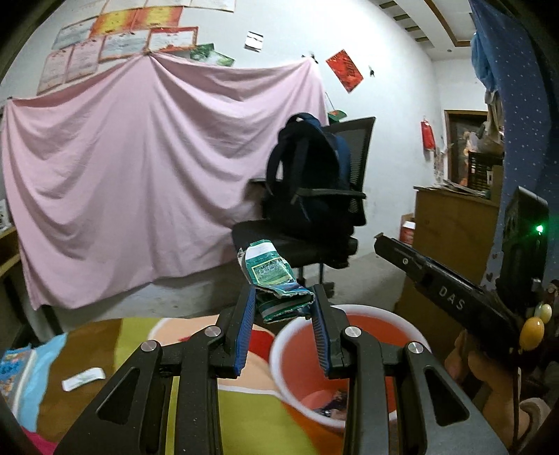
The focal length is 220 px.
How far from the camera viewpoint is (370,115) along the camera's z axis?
1.452 metres

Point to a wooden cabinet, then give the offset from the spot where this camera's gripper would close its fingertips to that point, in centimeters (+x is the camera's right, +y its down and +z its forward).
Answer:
(454, 242), offset (64.5, -1.3, 47.2)

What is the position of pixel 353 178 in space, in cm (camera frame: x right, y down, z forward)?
(26.1, -20.5, 71.8)

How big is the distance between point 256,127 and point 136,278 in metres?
0.967

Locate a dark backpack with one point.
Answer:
[314, 201]

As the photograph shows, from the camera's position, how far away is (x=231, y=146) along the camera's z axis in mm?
970

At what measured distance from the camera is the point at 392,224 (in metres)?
1.953

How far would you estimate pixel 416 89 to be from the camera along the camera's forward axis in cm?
183.5

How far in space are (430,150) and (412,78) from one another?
1007mm

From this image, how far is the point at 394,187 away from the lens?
1844 mm

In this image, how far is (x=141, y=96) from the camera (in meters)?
0.664

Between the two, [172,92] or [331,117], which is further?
[331,117]

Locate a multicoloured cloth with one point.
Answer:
(245, 420)

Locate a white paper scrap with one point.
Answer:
(84, 378)

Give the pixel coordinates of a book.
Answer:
(11, 371)

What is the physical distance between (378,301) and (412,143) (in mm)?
1848

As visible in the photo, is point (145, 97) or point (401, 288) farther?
point (401, 288)

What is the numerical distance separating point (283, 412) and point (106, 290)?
39.91 inches

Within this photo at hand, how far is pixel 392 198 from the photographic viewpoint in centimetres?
186.5

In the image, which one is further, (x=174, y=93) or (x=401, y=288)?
(x=401, y=288)

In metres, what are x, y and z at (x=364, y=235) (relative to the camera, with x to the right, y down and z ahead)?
(0.709, -0.010, 1.722)

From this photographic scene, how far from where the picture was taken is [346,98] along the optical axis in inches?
50.74
